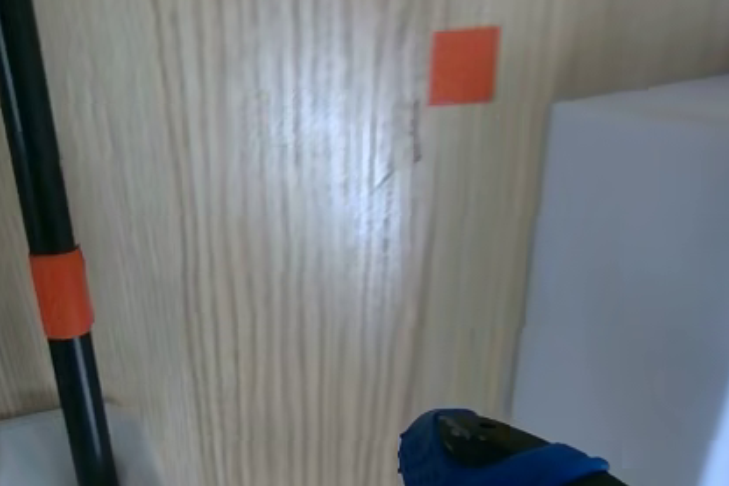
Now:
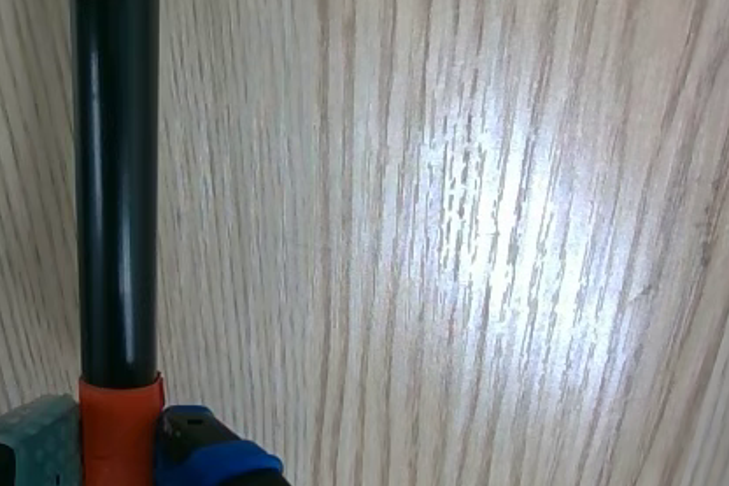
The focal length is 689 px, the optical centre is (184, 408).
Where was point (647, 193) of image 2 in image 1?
[374, 115]
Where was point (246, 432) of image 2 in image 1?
[136, 294]
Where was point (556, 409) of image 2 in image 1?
[341, 263]
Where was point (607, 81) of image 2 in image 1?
[338, 44]
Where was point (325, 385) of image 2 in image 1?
[186, 256]
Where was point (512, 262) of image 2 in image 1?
[297, 164]
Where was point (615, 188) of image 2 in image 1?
[354, 112]
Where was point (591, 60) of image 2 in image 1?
[326, 31]
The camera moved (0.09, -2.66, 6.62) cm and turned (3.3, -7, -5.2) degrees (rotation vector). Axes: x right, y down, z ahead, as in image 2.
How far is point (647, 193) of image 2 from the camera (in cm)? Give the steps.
In image 1: (374, 115)
Lens distortion: too large to triangulate
Depth by eye ≈ 11.9 cm
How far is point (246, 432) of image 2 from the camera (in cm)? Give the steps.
In image 1: (136, 294)
Lens distortion: small
Corrected for the turn = (136, 294) rotated by (-3.3, 7, 5.2) degrees = (229, 334)
Disparity in y = 334 - 432 = -98 px
Pixels from centre = 334 - 408 = -74 px
Depth = (focal length × move down - pixels from centre × move ahead) / disparity = (689 × (-2.66) - (-74) × 6.62) / (-98) = (-1832.74 - (-489.88)) / (-98) = -1342.86 / (-98) = 13.7 cm
